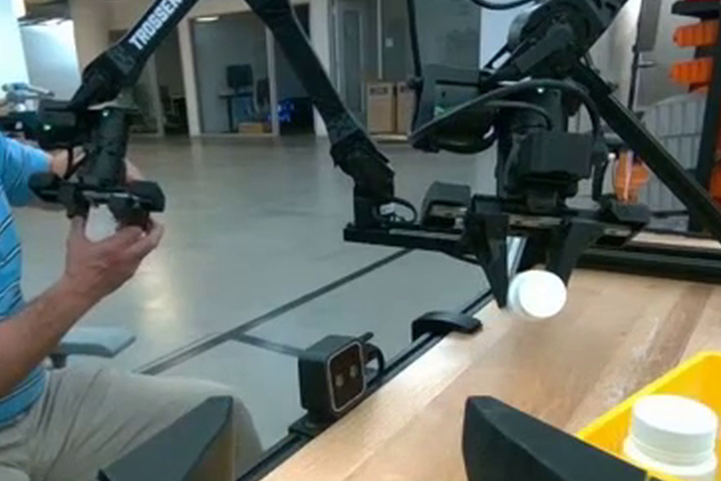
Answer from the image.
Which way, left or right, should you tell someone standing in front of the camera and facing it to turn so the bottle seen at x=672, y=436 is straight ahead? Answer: left
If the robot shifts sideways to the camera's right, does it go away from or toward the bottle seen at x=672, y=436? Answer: toward
